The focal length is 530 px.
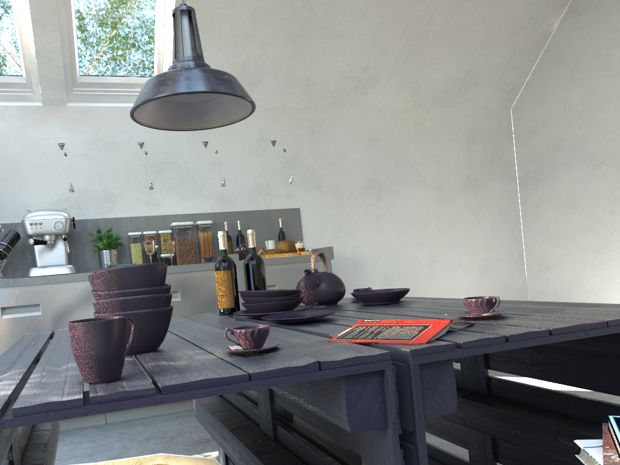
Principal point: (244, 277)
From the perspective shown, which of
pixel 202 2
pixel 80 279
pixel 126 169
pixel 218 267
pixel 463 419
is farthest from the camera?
pixel 126 169

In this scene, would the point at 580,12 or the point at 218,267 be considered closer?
the point at 218,267

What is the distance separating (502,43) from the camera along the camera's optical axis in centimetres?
474

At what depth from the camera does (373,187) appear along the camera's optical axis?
15.9ft

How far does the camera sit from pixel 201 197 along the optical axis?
14.4 ft

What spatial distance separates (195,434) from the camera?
10.6ft

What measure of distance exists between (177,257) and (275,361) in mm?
3256

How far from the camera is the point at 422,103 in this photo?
4985mm

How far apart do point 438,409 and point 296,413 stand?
0.51 meters

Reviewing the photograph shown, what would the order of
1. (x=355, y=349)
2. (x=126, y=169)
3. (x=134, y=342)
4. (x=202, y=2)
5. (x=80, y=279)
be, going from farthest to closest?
(x=126, y=169), (x=202, y=2), (x=80, y=279), (x=134, y=342), (x=355, y=349)

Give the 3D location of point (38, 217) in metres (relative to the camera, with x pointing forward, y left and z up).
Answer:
(3.65, 1.42, 0.41)

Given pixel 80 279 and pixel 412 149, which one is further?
pixel 412 149

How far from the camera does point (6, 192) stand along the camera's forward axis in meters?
3.95

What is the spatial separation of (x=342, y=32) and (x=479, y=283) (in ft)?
8.77

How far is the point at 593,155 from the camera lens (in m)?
4.54

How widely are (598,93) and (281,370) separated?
4891mm

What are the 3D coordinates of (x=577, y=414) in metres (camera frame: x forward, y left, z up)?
(1.54, -0.97, -0.40)

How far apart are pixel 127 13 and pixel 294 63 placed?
1359 mm

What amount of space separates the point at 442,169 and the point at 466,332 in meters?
4.35

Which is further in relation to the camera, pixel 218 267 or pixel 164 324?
pixel 218 267

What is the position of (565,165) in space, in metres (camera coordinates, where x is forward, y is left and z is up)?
(4.80, -2.92, 1.02)

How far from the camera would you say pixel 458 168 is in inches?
202

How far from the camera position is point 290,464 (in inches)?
56.3
